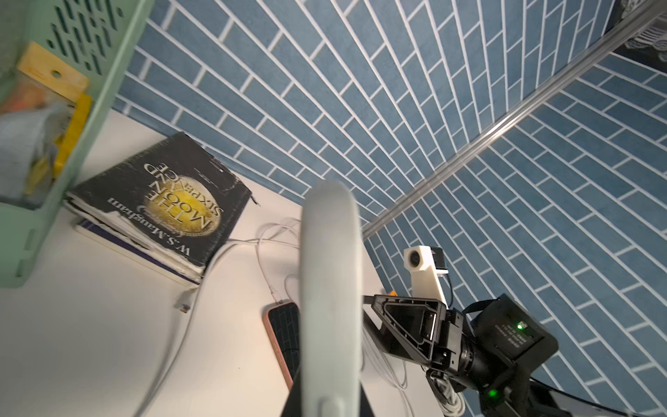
**Question:** Please report the distance between the lens and the spot at (435, 236).
**Answer:** About 30.0 inches

**Question:** The spot at (571, 40) closer than the spot at (99, 17)? Write 1 for yes and 0 for no.
**Answer:** 0

**Question:** the camera and the spot at (145, 199) less than 30 inches apart? Write 1 for yes and 0 for no.
**Answer:** 1

**Question:** What is the depth value of the spot at (189, 389)?
**Answer:** About 9.1 inches

**Question:** I want to know how far the spot at (326, 51) is from the camera.
**Answer:** About 16.2 inches

**Question:** What's the z-distance of the spot at (356, 97) from the camera?
**Answer:** About 19.4 inches

